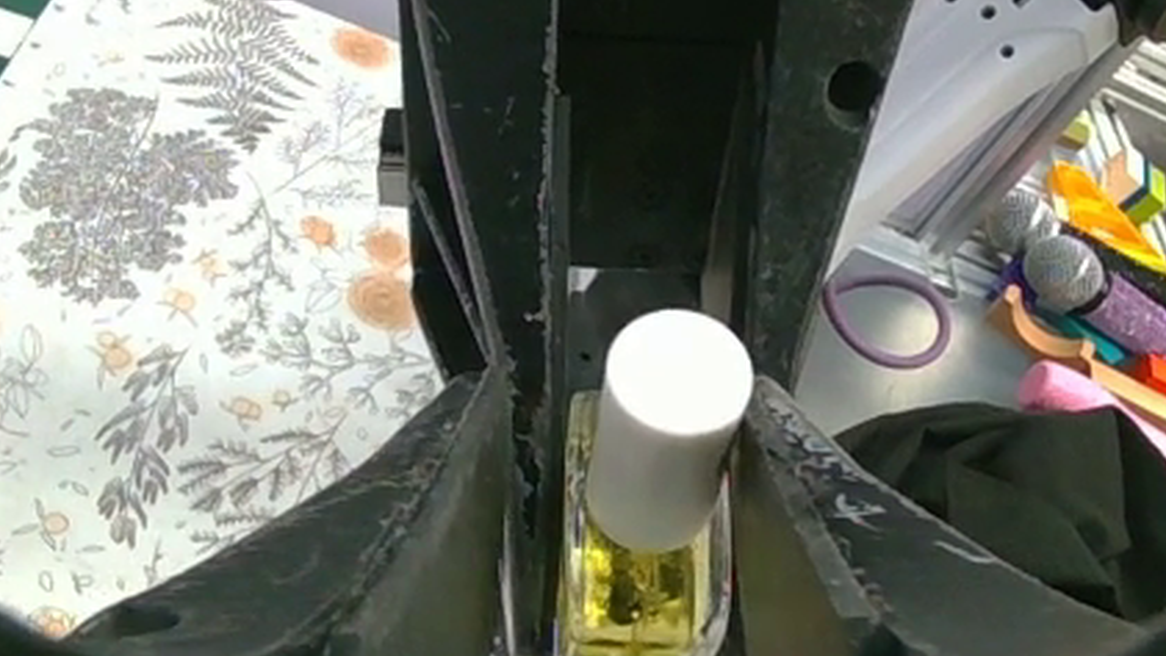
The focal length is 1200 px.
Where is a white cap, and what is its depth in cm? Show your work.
Pixel: (679, 375)
Edges: (598, 408), (725, 450)
Size in pixels = sqrt((725 - 598)**2 + (450 - 408)**2) = 134 px
Physical size ~ 1.4 cm
Distance from the camera = focal length * physical size / size in pixels = 1200 * 1.4 / 134 = 12.5 cm
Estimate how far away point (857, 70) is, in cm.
16.1
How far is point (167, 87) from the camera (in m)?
0.677
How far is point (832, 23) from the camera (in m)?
0.155
